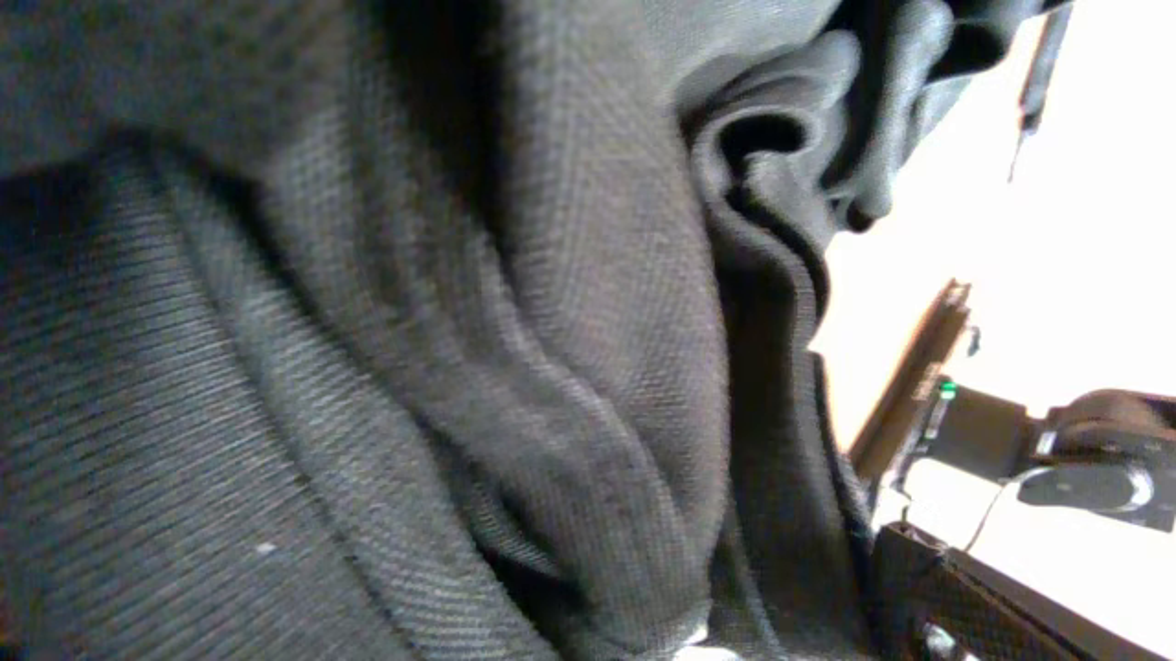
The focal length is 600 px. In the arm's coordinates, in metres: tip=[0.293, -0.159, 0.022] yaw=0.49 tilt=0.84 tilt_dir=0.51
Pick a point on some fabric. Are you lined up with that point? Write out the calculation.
Fabric: pixel (414, 235)
Spot straight below the gripper: (584, 543)
Gap right in the image ≈ -0.021 m
Gap up in the image ≈ 0.054 m
Image right, in the arm's axes = (cos(yaw), sin(yaw)) = (cos(0.49), sin(0.49)) = (0.882, 0.471)
Image up, in the arm's axes = (-sin(yaw), cos(yaw)) = (-0.471, 0.882)
Move = gap right * image right + gap up * image up = -0.021 * (0.882, 0.471) + 0.054 * (-0.471, 0.882) = (-0.044, 0.038) m
New position = tip + move = (0.293, -0.159) + (-0.044, 0.038) = (0.249, -0.121) m
Length of the move = sqrt((-0.044)^2 + 0.038^2) = 0.058 m
Lined up (within 0.02 m)? 0.058 >= 0.02, so no
